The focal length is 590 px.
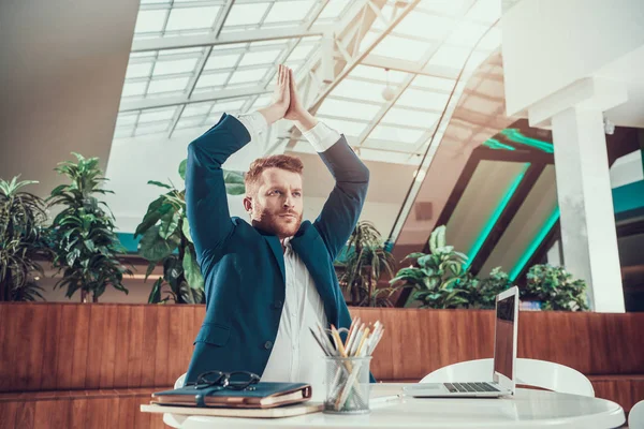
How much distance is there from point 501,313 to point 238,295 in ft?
2.10

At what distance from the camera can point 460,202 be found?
7934 mm

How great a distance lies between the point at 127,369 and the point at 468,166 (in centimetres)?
555

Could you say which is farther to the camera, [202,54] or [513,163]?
[202,54]

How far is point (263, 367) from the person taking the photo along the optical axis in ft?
4.38

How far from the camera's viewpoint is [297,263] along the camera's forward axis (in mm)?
1565

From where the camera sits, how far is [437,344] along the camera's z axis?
3881mm

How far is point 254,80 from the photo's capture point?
12.6 metres

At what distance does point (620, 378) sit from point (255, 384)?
374cm

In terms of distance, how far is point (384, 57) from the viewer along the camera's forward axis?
1103cm

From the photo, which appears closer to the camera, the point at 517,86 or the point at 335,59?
the point at 517,86

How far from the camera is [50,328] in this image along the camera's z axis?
3.06 metres

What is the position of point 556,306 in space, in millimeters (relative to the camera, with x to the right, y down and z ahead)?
(1961, 767, 4902)

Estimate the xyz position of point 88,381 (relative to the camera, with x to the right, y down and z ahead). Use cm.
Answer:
(-123, 88, 310)

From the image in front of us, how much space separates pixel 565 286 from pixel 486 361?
10.6 ft

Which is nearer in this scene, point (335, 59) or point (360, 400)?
point (360, 400)

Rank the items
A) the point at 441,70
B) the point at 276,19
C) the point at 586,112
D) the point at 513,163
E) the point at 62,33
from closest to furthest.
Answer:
the point at 62,33 → the point at 586,112 → the point at 513,163 → the point at 276,19 → the point at 441,70

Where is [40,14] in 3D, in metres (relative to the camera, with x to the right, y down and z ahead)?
(-2.16, -1.54, 4.50)

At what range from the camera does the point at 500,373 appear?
140 centimetres

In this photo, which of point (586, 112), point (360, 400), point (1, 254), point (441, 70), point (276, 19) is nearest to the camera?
point (360, 400)

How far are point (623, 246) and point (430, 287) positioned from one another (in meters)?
4.47

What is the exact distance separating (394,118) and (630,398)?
396 inches

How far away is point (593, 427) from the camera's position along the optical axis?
89 centimetres
